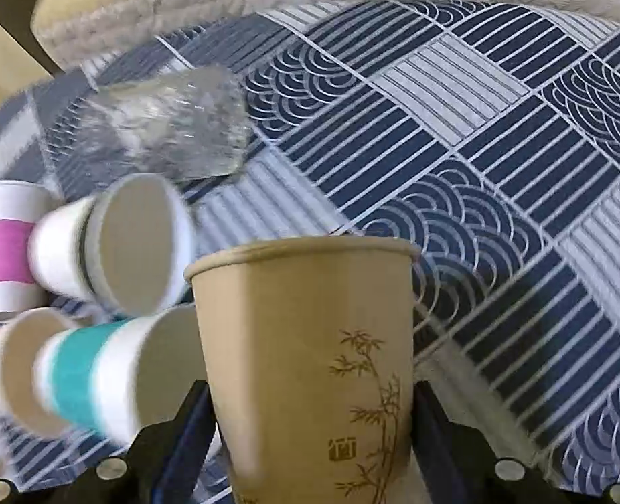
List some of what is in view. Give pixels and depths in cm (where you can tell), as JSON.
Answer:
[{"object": "brown paper cup", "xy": [313, 415], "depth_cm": 8.6}, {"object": "desk", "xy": [548, 195], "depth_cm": 19.4}, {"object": "clear glass tumbler", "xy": [173, 131]}]

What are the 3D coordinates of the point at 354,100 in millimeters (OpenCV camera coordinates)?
(28, -96, 247)

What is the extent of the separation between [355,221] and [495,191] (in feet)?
0.256

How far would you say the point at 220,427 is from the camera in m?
0.101

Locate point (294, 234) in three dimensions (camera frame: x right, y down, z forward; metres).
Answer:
(-0.008, -0.009, 0.223)

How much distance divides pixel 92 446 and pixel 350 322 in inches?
8.48

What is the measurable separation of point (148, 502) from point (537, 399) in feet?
0.560

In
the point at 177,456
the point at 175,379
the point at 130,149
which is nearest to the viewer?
the point at 177,456

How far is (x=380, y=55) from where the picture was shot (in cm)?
25.6

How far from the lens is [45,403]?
0.177 meters

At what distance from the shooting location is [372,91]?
246mm

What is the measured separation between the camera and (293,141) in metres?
0.247

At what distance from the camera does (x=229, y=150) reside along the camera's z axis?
23.7 centimetres

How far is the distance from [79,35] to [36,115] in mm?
431

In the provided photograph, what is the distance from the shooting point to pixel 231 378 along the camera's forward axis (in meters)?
0.094

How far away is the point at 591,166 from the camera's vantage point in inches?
7.60

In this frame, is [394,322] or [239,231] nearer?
[394,322]

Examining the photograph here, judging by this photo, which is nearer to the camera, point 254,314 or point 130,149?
point 254,314
